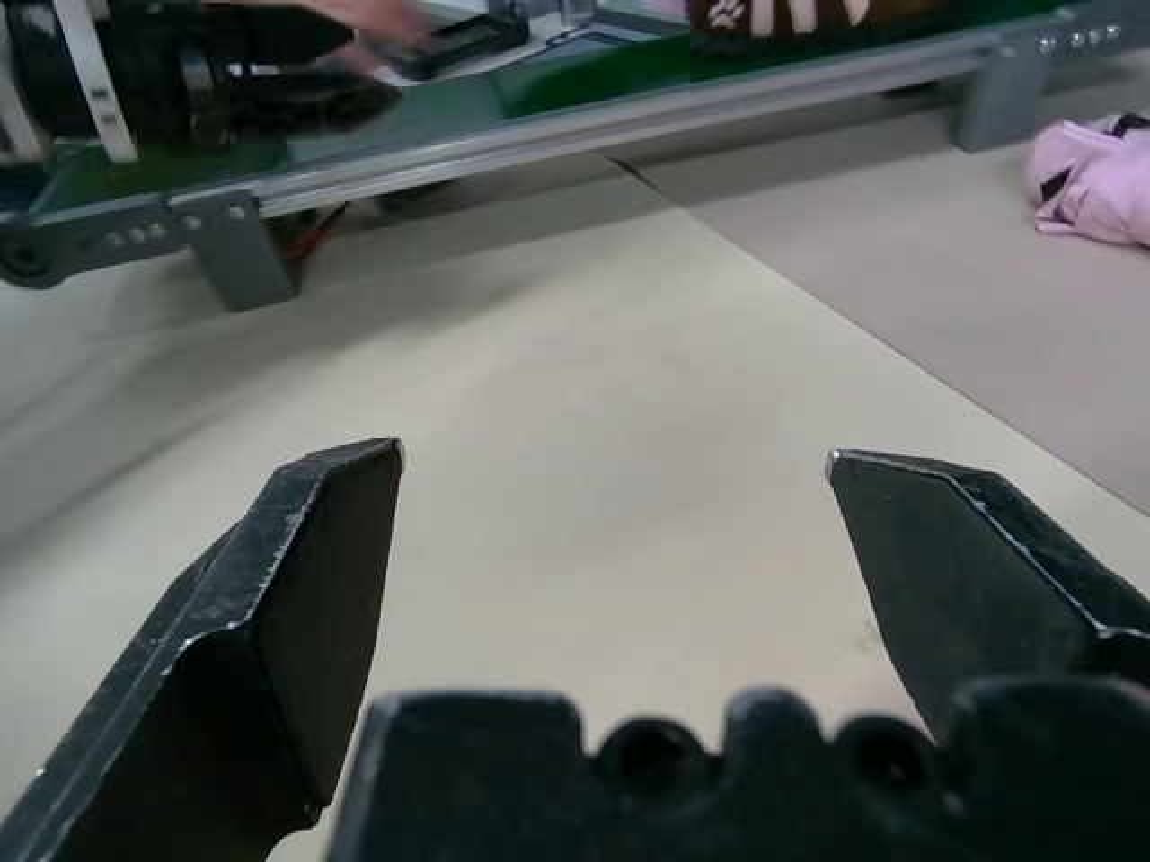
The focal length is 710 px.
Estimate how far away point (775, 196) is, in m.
0.435
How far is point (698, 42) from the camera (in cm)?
39.6
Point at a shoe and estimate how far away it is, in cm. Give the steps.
Pixel: (728, 27)
Edges: (692, 27), (940, 27)
Size in the image = 940 - 692 = 248 px
True size ≈ 13.9 cm
Distance from the camera = focal length · true size / size in the image = 710 · 13.9 / 248 = 39.8 cm
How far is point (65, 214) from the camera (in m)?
0.323
